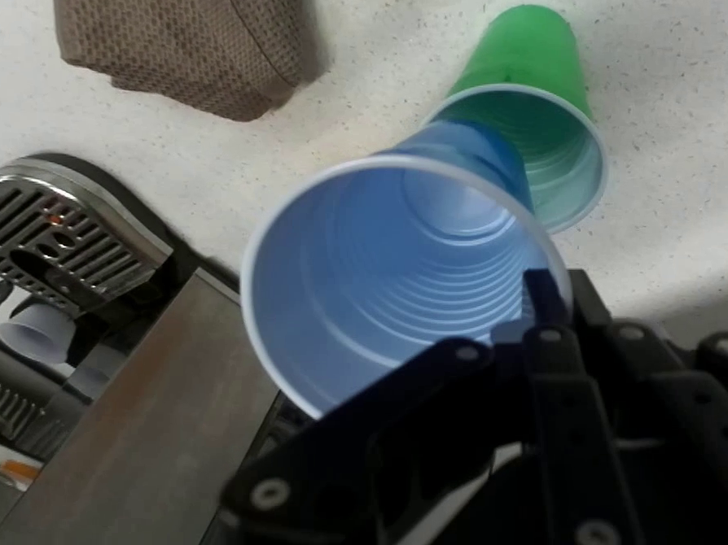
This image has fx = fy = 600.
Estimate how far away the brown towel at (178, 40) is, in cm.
33.1
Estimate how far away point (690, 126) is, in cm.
38.4
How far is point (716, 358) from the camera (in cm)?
11.9
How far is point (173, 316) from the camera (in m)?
0.521
